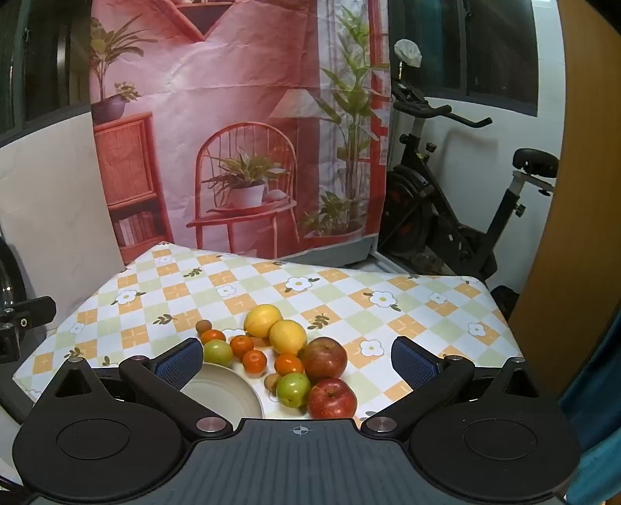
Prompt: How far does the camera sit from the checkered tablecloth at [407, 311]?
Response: 21.1 inches.

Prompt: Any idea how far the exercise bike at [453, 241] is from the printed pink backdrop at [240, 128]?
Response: 36.7 inches.

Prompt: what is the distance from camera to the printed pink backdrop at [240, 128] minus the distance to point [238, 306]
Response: 15.4 inches.

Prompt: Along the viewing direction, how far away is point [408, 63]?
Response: 52.9 inches.

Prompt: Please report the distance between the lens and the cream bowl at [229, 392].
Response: 15.1 inches.

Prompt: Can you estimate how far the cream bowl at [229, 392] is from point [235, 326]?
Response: 5.9 inches.

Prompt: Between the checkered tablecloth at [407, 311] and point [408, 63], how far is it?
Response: 64.8 inches.

